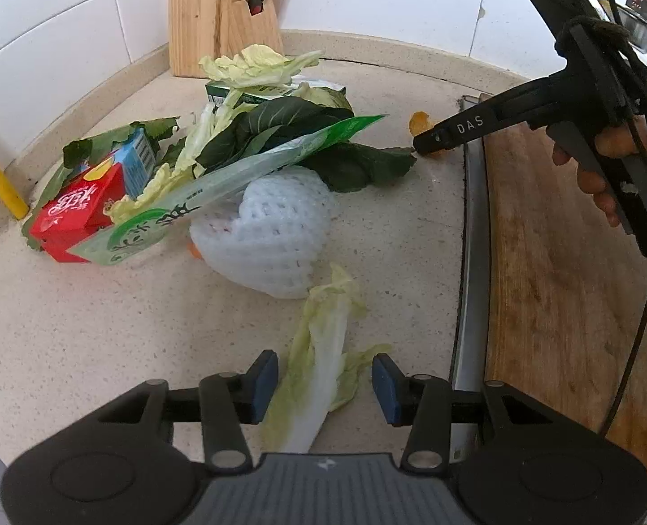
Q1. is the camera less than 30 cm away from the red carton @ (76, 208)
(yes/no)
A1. yes

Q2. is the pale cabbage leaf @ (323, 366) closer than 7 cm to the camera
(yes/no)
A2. no

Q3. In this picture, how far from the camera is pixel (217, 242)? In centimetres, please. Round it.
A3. 15

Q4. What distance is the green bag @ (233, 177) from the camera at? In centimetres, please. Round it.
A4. 15

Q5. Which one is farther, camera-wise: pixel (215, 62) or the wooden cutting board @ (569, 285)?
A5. pixel (215, 62)

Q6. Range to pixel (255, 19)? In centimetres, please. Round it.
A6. 31

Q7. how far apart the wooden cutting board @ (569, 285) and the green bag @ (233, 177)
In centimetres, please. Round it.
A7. 21

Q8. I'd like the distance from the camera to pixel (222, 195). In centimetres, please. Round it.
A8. 16

